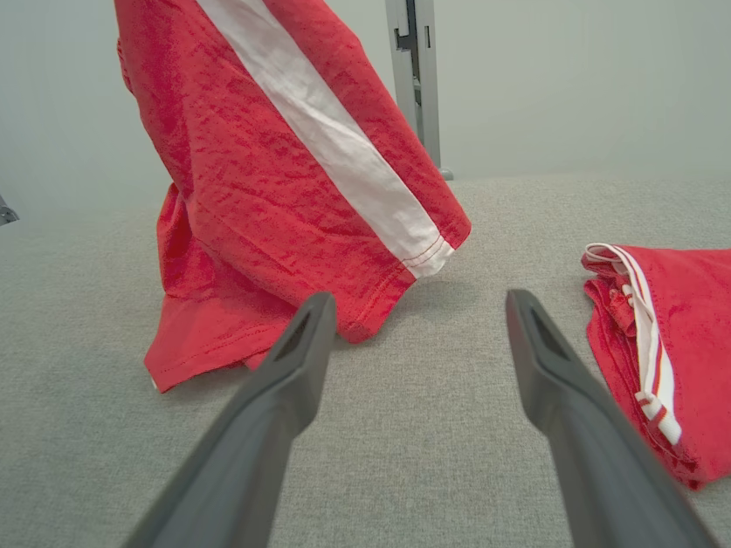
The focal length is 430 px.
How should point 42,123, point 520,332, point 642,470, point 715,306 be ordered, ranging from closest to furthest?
point 642,470, point 520,332, point 715,306, point 42,123

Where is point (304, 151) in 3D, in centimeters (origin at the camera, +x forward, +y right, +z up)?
(26.3, -3.6, 7.4)

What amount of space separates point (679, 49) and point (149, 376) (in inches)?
35.78

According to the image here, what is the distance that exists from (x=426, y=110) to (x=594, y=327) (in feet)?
2.172

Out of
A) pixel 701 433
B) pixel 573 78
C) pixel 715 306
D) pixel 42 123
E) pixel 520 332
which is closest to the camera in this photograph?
pixel 520 332

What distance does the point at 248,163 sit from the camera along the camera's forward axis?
0.269 metres

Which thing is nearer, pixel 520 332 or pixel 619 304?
pixel 520 332

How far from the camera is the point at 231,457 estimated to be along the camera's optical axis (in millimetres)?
68

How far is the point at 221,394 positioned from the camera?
0.965 feet

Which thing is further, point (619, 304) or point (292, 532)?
point (619, 304)

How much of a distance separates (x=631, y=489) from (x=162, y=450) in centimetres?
27.6

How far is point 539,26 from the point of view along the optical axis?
713 mm

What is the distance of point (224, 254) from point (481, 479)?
0.203 metres

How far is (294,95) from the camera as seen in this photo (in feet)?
0.813

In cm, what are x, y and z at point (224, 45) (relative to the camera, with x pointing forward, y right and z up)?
(24.5, -7.9, 12.8)

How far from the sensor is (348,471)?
0.242 metres

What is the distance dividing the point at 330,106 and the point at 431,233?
9.4cm

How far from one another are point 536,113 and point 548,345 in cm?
83.2

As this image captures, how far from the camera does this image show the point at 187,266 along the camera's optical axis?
1.092 ft

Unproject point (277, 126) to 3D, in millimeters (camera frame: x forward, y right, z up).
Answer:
(260, -52, 88)

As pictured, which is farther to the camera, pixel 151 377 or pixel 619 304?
pixel 151 377

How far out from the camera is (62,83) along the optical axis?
90.9cm

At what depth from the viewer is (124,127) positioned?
0.948 metres
